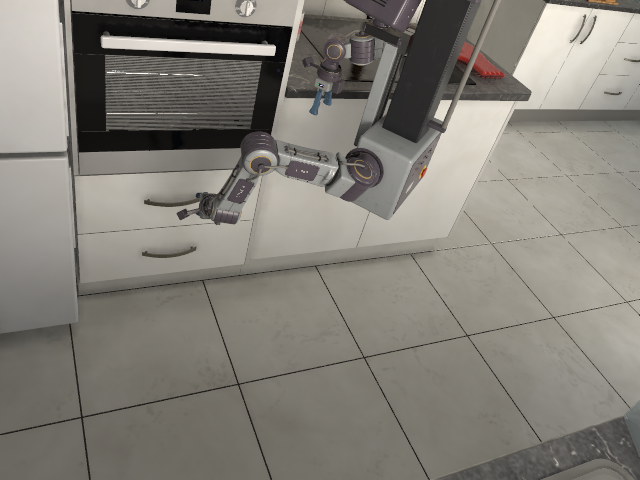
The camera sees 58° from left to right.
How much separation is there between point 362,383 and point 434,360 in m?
0.345

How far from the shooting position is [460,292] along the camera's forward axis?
2624mm

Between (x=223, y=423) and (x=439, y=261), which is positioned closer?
(x=223, y=423)

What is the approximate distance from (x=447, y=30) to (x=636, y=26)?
3.276m

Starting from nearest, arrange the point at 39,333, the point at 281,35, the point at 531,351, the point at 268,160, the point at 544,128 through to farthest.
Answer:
the point at 268,160, the point at 281,35, the point at 39,333, the point at 531,351, the point at 544,128

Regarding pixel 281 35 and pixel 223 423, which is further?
pixel 223 423

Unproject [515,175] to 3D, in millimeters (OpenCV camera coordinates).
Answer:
(1218, -402, 3571)

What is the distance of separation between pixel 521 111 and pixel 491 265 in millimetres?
1780

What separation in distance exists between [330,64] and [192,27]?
378 mm

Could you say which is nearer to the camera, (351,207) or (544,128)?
(351,207)

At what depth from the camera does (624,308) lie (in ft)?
9.244

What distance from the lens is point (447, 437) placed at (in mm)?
2026

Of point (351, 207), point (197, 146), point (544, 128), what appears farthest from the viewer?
point (544, 128)

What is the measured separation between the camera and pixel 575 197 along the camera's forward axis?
3538 mm

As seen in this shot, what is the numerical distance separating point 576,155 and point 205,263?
116.32 inches

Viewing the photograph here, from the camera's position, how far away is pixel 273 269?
8.009ft

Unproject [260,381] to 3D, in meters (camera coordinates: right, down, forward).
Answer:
(-0.210, 0.499, 2.020)

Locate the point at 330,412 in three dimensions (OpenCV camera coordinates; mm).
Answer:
(36, 600, 1992)

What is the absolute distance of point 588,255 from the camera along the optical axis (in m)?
3.093

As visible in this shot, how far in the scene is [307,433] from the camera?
6.270 feet

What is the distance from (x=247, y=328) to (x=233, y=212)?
0.807 meters

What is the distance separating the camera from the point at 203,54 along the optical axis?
158.1 centimetres

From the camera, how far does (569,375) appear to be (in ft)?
7.843
